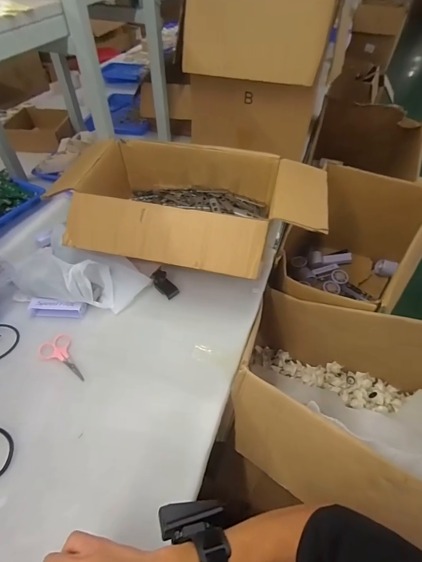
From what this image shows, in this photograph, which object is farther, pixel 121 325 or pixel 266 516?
pixel 121 325

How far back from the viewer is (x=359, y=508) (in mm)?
462

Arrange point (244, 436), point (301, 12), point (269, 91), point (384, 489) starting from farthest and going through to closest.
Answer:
1. point (269, 91)
2. point (301, 12)
3. point (244, 436)
4. point (384, 489)

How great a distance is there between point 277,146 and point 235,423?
812 mm

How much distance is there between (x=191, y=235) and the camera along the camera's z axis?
57.3 centimetres

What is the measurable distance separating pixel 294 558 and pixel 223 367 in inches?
11.31

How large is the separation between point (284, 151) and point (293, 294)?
0.51 meters

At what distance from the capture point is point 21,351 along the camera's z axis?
592 mm

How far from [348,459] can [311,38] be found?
33.33 inches

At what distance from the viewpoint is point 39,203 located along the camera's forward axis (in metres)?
0.88

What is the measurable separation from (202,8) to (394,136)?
34.80 inches

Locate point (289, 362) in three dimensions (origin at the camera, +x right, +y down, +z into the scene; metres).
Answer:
(0.216, 0.225, 0.875)

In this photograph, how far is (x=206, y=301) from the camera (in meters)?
0.69

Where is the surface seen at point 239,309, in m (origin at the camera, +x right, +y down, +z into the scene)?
(0.060, 0.060, 0.672)

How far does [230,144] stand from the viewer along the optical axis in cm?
103.4

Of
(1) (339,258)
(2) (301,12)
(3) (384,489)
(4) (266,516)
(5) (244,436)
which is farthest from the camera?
(1) (339,258)

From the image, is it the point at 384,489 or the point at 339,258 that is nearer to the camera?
the point at 384,489

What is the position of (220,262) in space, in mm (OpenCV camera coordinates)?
(16, -32, 563)

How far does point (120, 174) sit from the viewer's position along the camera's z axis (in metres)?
0.80

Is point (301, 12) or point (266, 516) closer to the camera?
point (266, 516)

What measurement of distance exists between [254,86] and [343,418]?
83.8 centimetres

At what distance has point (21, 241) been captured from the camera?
76.6cm

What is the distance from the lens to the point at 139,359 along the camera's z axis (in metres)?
0.58
